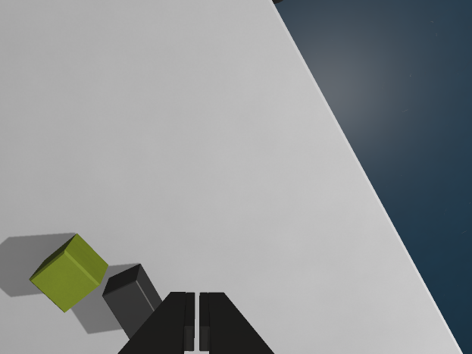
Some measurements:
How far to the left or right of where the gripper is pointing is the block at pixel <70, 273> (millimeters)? left 64 mm
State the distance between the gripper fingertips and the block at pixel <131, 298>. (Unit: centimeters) 11.4 cm
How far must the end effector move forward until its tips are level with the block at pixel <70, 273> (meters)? 0.088 m
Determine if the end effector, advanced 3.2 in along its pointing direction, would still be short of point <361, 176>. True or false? true
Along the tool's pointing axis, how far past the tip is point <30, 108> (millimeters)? 114 mm
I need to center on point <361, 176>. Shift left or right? right
